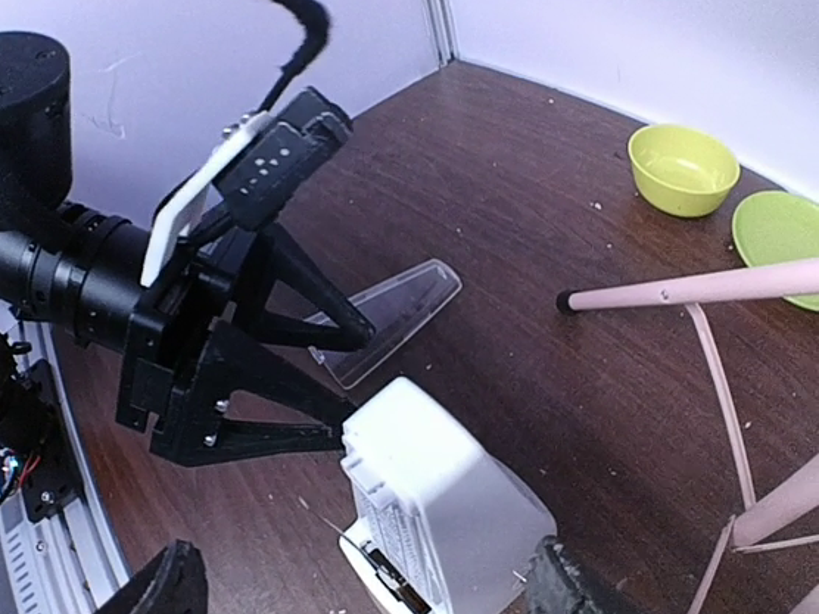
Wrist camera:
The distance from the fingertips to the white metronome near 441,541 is 2.5 in.
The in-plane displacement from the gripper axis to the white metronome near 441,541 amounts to 1.0 in right and 1.6 in down.
